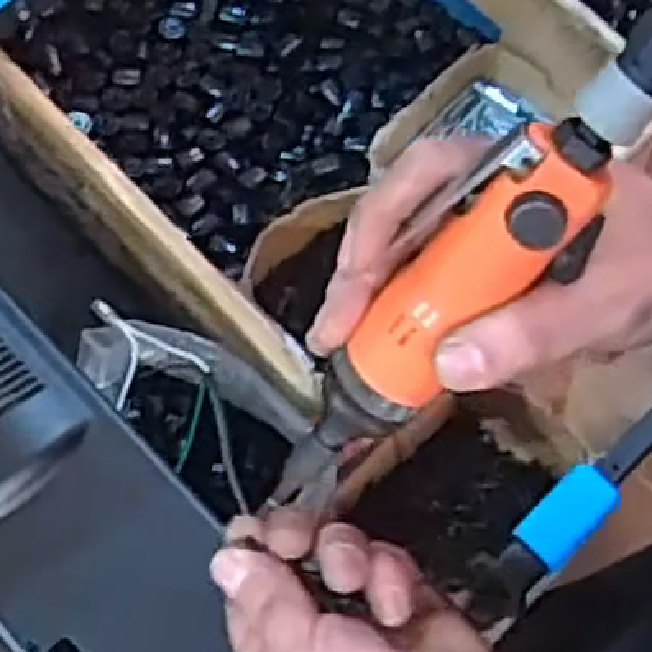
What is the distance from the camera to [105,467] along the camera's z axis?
1.992 ft

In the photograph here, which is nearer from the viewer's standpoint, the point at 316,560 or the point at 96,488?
the point at 316,560

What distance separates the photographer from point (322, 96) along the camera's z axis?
94.7 centimetres

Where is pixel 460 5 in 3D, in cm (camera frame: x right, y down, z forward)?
(10.8, -25.6, 91.8)

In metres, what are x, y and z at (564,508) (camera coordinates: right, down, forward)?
(0.120, 0.091, 0.599)

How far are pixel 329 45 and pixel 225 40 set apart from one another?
84mm

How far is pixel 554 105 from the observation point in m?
0.912

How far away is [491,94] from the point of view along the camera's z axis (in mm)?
926

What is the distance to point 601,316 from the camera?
412mm

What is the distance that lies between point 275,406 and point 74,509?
0.498 ft

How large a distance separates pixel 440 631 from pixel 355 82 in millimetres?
550

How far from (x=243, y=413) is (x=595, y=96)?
0.401 m

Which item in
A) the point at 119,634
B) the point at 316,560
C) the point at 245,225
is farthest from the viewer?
the point at 245,225

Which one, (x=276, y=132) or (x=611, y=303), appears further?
(x=276, y=132)

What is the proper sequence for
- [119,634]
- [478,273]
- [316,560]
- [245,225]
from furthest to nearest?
[245,225] > [119,634] > [316,560] > [478,273]

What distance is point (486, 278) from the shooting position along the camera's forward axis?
1.337 feet

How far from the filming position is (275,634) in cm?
48.3

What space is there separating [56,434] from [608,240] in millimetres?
329

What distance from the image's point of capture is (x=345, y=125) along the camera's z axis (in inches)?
36.71

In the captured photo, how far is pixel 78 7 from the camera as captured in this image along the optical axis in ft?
3.029

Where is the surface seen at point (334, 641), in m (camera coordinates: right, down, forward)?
(0.003, 0.122, 0.472)

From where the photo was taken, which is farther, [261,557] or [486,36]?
[486,36]

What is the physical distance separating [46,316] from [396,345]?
0.806 m
